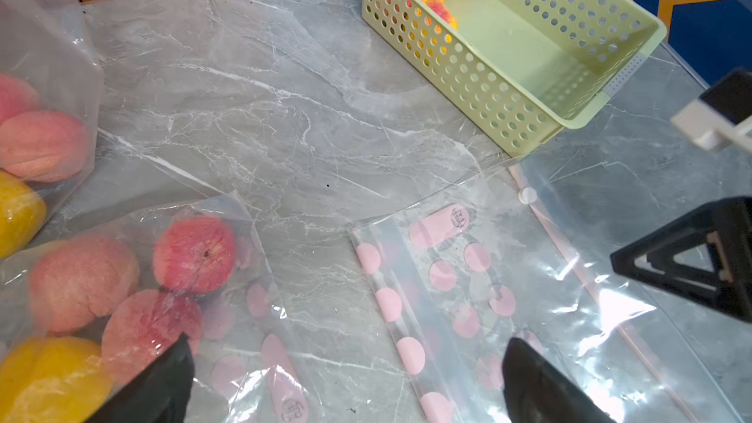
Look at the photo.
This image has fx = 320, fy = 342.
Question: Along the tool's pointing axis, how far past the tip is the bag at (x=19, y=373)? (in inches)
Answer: Roughly 2.5 inches.

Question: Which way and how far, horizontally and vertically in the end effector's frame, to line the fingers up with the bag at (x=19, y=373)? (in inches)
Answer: 8.3 inches to the left, then 4.2 inches down.

